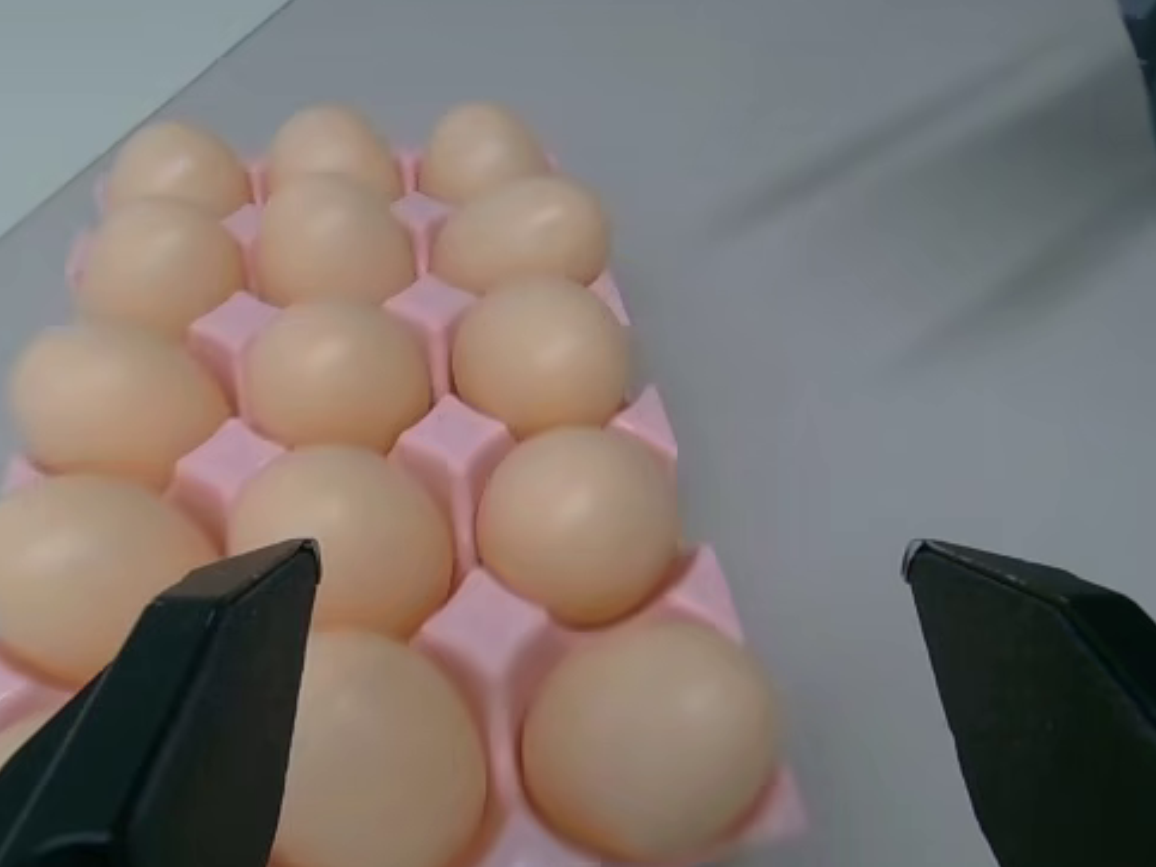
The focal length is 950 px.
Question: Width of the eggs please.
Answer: About 3.9cm.

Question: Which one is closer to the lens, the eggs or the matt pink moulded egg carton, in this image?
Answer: The eggs.

